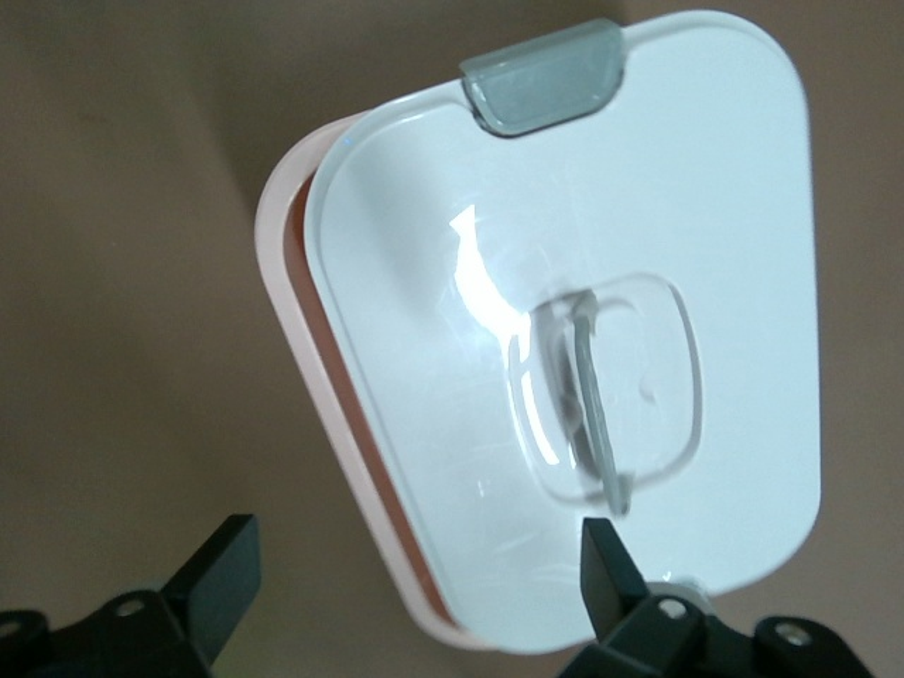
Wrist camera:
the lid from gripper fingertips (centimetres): 14.9
